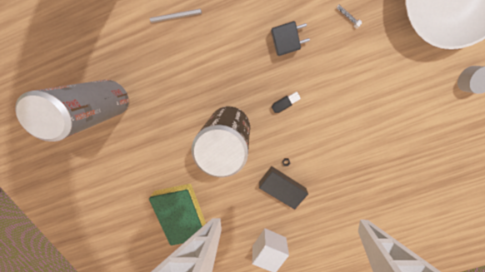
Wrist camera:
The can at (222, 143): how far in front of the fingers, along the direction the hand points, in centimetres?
About 15.6 cm along the axis.
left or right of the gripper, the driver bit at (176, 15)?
The answer is left.
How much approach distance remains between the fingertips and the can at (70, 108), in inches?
Something like 5.7 in.
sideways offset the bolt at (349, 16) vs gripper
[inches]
It comes to 3.8 in right.
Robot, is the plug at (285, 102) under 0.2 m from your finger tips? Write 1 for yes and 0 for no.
0
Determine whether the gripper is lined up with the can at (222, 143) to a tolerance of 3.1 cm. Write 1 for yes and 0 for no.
0
